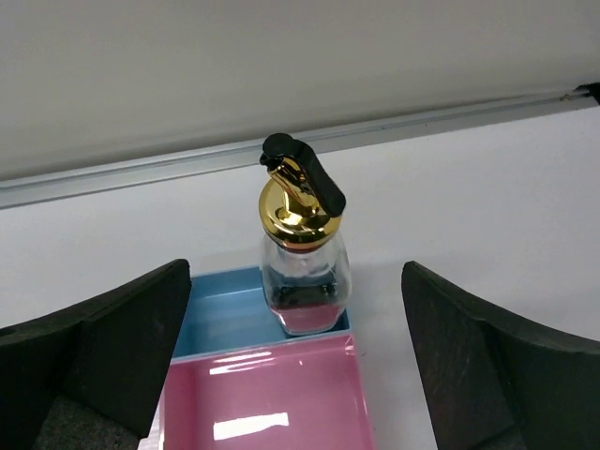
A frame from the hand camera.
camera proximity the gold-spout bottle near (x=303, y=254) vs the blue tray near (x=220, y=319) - The gold-spout bottle
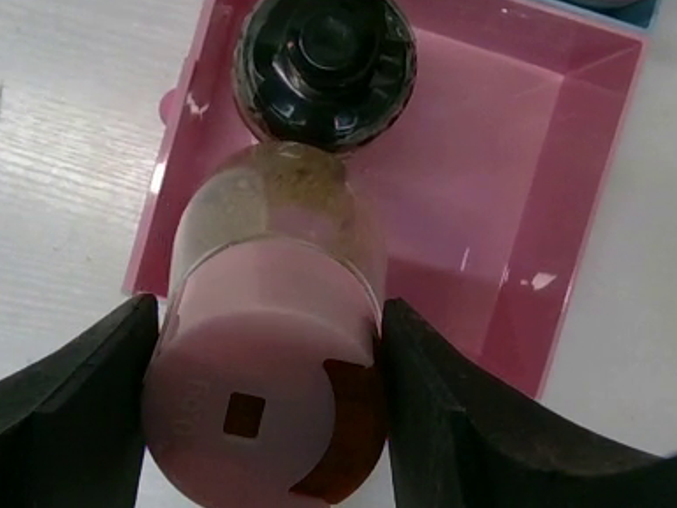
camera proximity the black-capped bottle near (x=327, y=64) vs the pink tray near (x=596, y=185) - The black-capped bottle
